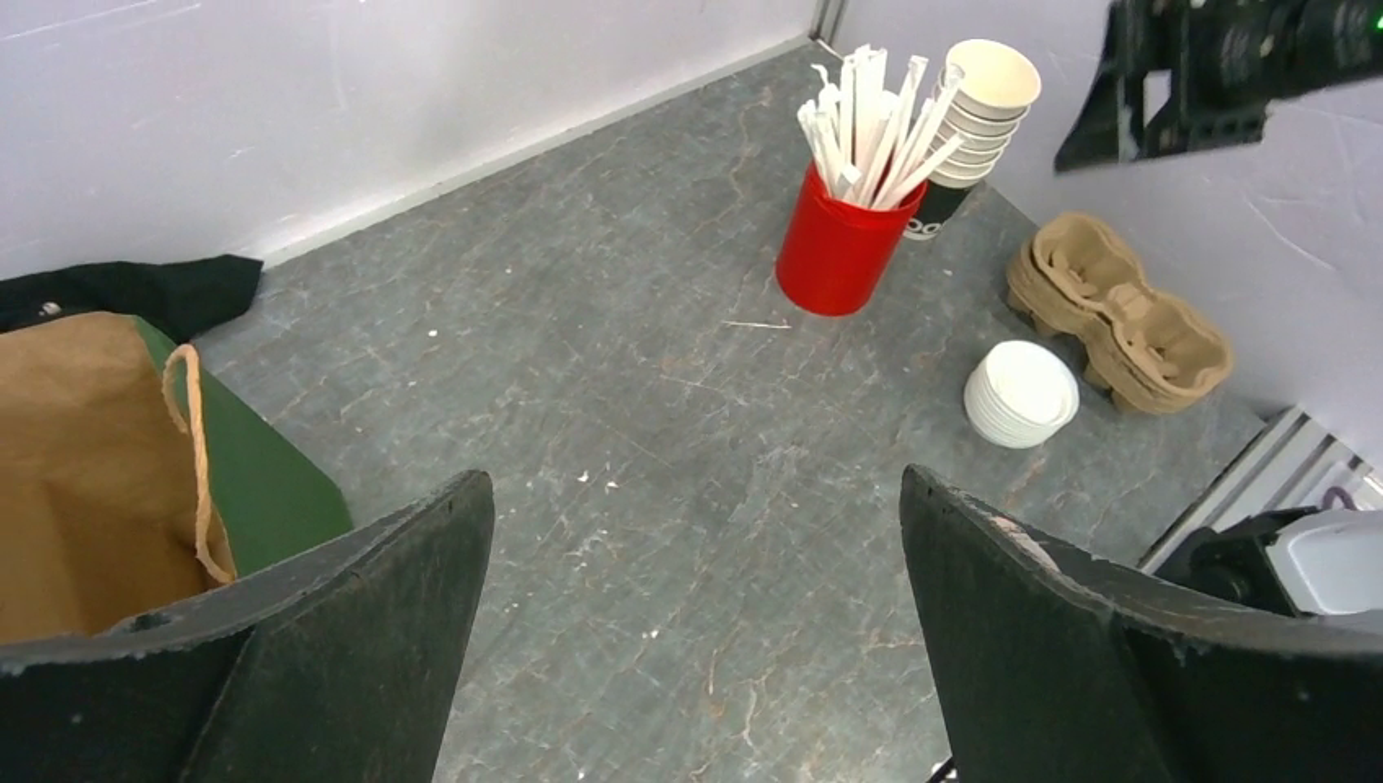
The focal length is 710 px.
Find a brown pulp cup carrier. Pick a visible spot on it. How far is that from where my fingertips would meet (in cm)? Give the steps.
Where the fingertips would meet: at (693, 482), depth: about 14.9 cm
Brown pulp cup carrier: at (1160, 354), depth: about 69.8 cm
Forward = object depth - fingertip depth = 69.8 - 14.9 = 54.9 cm
Right of the fingertips: about 45.8 cm
Down from the fingertips: about -5.7 cm
Straight-line distance = sqrt(forward^2 + right^2 + down^2) = sqrt(54.9^2 + 45.8^2 + (-5.7)^2) = 71.7 cm
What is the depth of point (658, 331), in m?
0.69
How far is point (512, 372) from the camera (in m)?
0.65
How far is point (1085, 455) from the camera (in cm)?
67.8
